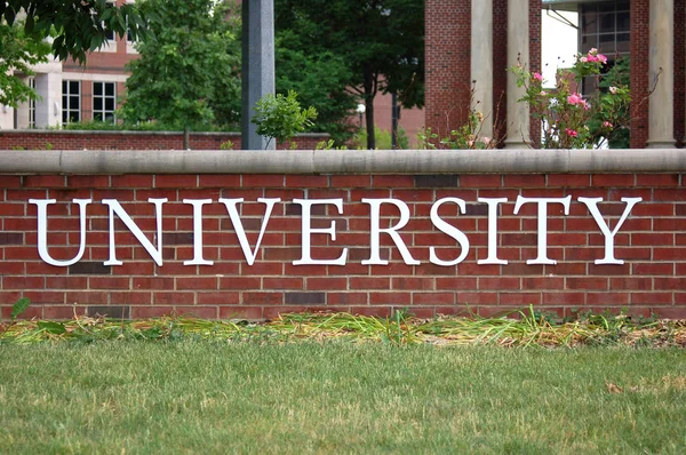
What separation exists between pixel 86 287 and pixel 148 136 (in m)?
28.5

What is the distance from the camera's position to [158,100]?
3509cm

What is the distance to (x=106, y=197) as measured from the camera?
8.41 m

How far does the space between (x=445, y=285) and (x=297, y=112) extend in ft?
7.37

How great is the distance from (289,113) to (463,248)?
219 centimetres

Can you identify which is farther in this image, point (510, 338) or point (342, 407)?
point (510, 338)

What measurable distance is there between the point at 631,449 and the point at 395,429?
1.05m

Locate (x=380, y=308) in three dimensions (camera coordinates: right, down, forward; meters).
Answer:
(0.28, 0.61, 8.37)

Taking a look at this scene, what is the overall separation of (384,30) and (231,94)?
1068 centimetres

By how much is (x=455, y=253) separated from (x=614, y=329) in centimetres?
131

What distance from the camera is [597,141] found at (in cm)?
1237

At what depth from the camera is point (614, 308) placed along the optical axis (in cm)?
834

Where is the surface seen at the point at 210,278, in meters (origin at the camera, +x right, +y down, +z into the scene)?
(-1.00, 0.39, 8.39)

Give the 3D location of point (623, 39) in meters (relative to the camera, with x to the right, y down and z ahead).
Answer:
(13.94, -9.34, 54.75)

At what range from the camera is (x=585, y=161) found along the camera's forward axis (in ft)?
27.0

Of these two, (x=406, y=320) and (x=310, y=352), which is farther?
(x=406, y=320)

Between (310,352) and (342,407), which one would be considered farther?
(310,352)

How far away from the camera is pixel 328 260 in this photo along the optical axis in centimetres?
839

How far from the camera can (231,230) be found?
27.5ft

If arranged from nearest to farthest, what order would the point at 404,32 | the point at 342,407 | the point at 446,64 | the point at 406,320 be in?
the point at 342,407 → the point at 406,320 → the point at 446,64 → the point at 404,32

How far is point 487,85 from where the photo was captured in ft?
115

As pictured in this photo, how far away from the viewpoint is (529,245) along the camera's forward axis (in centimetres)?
838

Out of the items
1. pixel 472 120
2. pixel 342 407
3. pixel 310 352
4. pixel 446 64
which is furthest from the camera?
pixel 446 64
